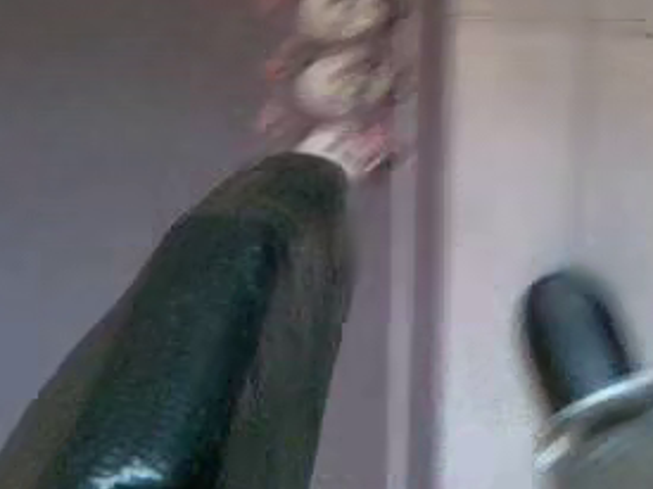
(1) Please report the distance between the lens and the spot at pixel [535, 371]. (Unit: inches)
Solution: 24.3in
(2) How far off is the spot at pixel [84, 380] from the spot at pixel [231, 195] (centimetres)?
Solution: 2.3cm
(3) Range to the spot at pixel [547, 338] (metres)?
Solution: 0.599m
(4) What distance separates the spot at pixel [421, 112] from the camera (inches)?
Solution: 25.7in
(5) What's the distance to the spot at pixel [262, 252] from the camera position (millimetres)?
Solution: 74mm
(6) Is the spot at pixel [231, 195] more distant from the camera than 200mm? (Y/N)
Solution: N
